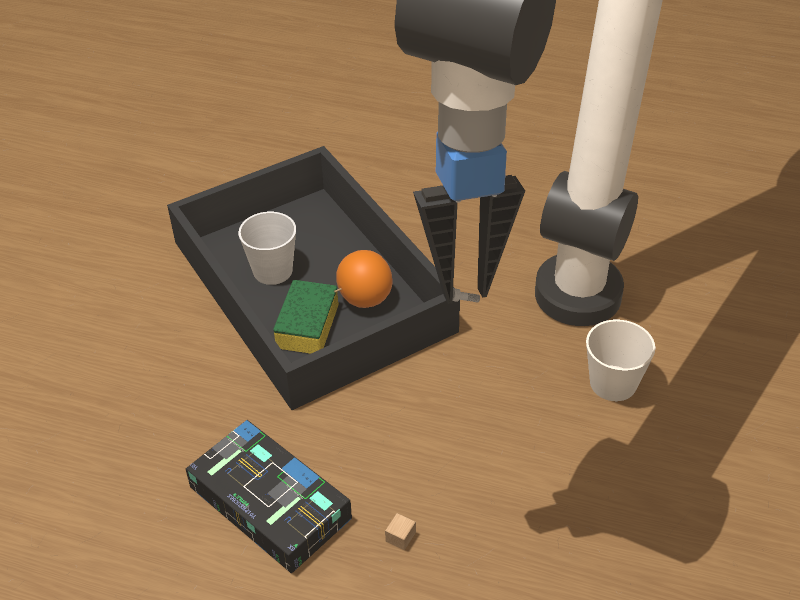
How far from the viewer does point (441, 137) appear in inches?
37.51

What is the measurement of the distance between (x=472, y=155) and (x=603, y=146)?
0.45 meters

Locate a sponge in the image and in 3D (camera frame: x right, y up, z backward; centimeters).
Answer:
(306, 316), at (-12.6, -2.2, -149.3)

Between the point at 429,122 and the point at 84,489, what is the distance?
0.86 meters

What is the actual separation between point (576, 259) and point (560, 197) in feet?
0.31

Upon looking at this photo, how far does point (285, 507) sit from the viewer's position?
1.28 metres

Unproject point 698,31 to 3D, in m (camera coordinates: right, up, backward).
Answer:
(0.553, 0.497, -2.045)

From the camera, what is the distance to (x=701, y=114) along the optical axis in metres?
1.87

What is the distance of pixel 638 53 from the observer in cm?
128.2

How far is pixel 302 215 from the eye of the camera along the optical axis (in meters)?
1.70

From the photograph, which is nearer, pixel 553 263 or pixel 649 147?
pixel 553 263

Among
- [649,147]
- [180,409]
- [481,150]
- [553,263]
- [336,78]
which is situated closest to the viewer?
[481,150]

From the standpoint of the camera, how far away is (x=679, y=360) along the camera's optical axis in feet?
4.86

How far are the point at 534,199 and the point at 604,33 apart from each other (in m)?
0.47

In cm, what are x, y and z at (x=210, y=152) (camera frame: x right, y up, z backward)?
(-31.1, 24.2, -181.5)

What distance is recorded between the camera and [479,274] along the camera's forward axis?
107.0 centimetres

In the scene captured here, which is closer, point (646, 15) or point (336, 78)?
point (646, 15)

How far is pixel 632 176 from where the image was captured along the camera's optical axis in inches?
69.07
